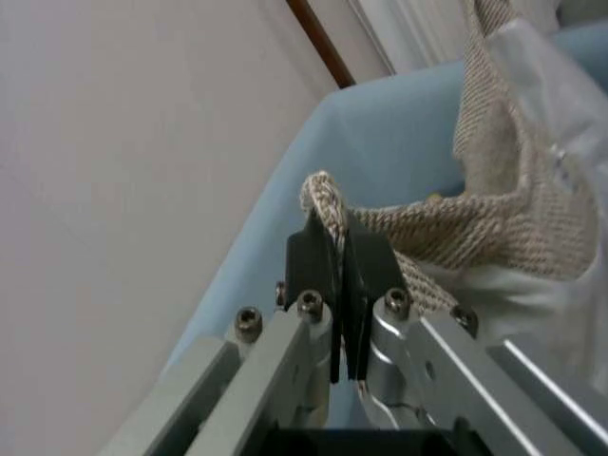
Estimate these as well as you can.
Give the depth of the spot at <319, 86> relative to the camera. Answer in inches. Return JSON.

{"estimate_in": 39.8}

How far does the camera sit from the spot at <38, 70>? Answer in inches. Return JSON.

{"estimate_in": 22.3}

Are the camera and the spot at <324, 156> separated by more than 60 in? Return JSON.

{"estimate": false}

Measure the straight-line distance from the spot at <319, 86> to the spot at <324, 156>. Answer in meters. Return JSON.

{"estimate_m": 0.411}

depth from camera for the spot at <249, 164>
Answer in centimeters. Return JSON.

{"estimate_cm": 79.7}

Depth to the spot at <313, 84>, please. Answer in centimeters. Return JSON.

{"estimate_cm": 99.6}

